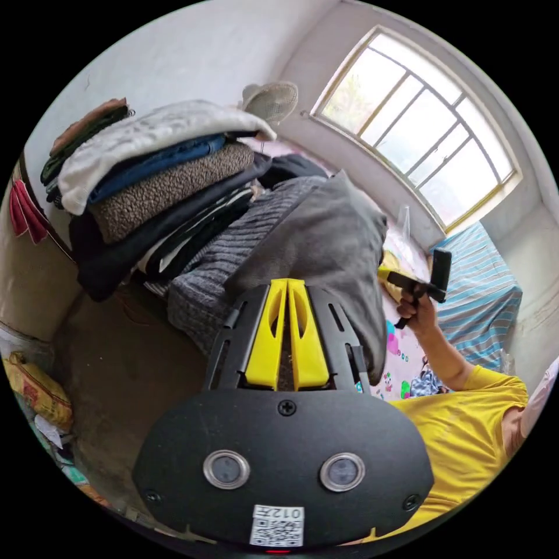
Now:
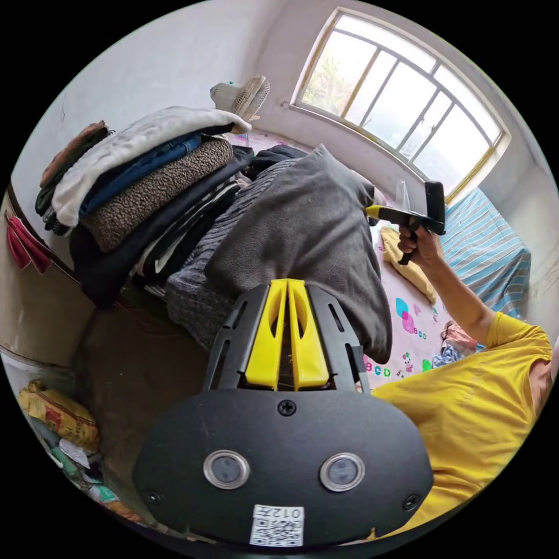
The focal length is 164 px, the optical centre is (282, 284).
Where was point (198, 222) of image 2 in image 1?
[208, 224]
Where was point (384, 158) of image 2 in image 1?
[392, 181]
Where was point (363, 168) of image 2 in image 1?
[370, 189]
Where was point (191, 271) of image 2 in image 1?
[204, 280]
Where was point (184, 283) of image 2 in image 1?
[195, 292]
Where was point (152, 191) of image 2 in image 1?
[168, 187]
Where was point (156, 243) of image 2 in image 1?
[163, 242]
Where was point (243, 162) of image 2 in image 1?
[261, 169]
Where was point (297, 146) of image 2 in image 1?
[309, 157]
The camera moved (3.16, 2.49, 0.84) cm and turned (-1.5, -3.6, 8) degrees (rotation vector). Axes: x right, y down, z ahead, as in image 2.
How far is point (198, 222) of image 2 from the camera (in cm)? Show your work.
Same point in image 1: (208, 224)
Lens distortion: too large to triangulate
Depth ≈ 35.4 cm
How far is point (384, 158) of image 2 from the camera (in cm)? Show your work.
Same point in image 1: (392, 181)
Lens distortion: too large to triangulate
Depth ≈ 144.0 cm
